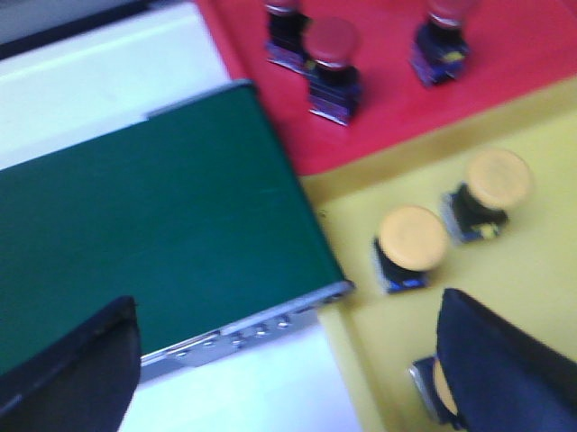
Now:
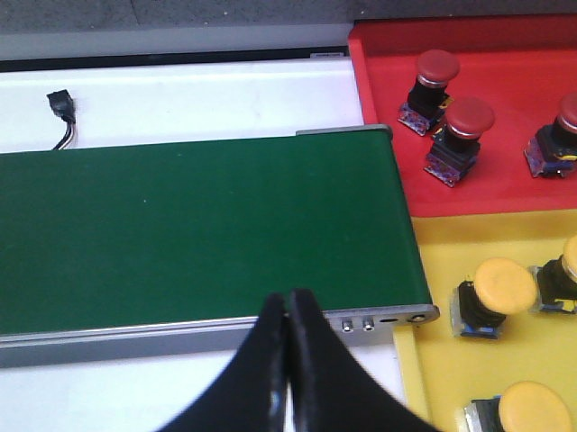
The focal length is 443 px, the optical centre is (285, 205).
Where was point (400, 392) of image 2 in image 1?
[341, 372]
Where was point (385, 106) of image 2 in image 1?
[250, 47]
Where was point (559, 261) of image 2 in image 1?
[465, 189]
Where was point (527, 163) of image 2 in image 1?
[416, 73]
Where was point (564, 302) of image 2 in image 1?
[482, 229]
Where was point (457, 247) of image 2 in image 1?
[365, 191]
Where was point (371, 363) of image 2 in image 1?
[306, 347]
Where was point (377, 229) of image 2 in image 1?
[264, 212]
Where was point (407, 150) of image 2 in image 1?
[289, 94]
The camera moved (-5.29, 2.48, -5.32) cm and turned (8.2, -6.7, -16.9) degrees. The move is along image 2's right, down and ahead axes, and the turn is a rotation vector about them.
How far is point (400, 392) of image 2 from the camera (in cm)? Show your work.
In image 1: (341, 372)
Lens distortion: small
Without the rotation = (341, 372) rotated by (-8.2, 6.7, 16.9) degrees = (334, 470)
Disparity in y = 470 - 392 = 78 px
Pixels from centre = 470 - 205 = 265 px
Depth = (focal length × move down - pixels from centre × move ahead) / disparity = (443 × 2.48 - 265 × (-5.32)) / 78 = (1098.64 - (-1409.8)) / 78 = 2508.44 / 78 = 32.2 cm
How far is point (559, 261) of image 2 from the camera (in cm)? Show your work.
In image 1: (465, 189)
Lens distortion: small
Without the rotation = (465, 189) rotated by (-8.2, 6.7, 16.9) degrees = (518, 318)
Disparity in y = 318 - 261 = 57 px
Pixels from centre = 318 - 205 = 113 px
Depth = (focal length × move down - pixels from centre × move ahead) / disparity = (443 × 2.48 - 113 × (-5.32)) / 57 = (1098.64 - (-601.16)) / 57 = 1699.8 / 57 = 29.8 cm
